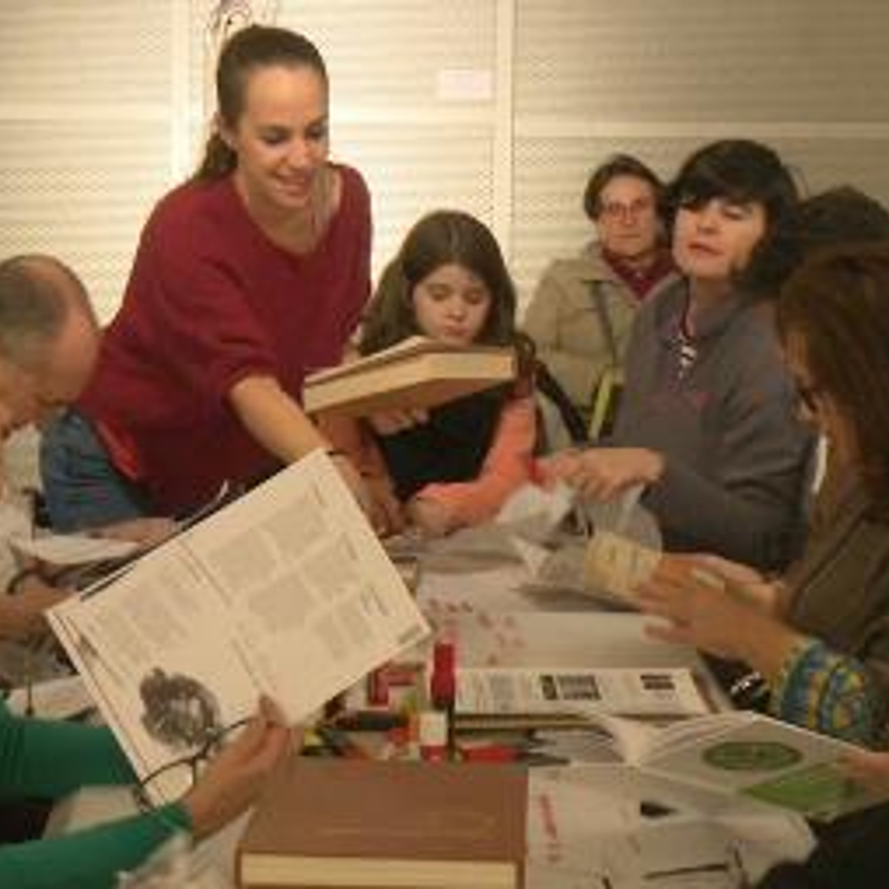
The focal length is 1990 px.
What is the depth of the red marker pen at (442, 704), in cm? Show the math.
Opposite edges: (444, 639), (444, 754)
True size across the view ≈ 12.6 cm
Apparent size = 754 - 639 = 115 px
Distance = focal length · true size / apparent size = 1990 · 12.6 / 115 = 218.0 cm
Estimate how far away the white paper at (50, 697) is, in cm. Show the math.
Opposite edges: (10, 708), (89, 693)
True size across the view ≈ 9.3 cm
Apparent size = √((89 - 10)² + (708 - 693)²) = 80 px
Distance = focal length · true size / apparent size = 1990 · 9.3 / 80 = 231.3 cm
